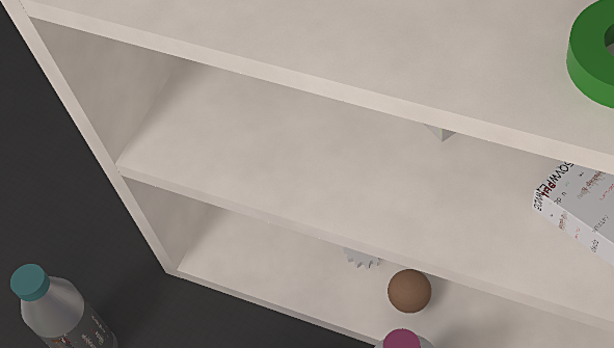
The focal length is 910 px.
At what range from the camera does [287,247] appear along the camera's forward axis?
939 millimetres

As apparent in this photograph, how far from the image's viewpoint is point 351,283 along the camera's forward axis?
0.91 metres

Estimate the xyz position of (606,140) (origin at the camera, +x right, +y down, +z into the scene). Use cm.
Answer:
(16.3, -1.8, 48.7)

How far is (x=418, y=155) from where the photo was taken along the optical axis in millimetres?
739

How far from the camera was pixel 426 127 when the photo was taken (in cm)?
75.2

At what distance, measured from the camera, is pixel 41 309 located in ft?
2.63

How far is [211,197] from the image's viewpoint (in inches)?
29.57

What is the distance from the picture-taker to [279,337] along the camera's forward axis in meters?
0.91

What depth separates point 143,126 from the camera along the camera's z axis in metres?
0.79

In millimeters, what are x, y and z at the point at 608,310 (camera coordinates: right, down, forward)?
(218, 98, 644)

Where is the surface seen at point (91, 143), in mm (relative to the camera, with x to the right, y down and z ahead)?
(-178, -25, 759)

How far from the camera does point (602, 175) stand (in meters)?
0.67
